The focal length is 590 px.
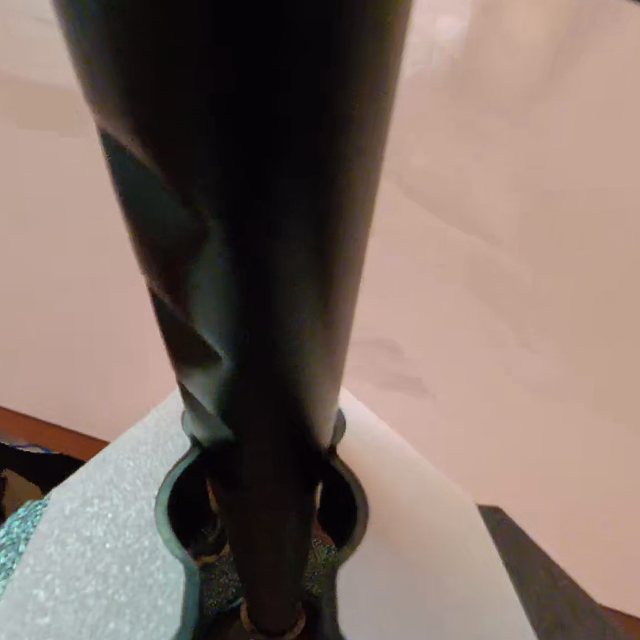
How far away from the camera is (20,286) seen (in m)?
0.237

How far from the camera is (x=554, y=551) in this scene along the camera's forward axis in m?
0.200

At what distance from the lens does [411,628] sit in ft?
0.227

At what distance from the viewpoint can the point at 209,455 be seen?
99 mm

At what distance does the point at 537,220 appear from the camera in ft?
0.957

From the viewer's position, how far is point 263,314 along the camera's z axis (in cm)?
7.0

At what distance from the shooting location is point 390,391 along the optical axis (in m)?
0.230

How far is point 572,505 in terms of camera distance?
21.1 centimetres
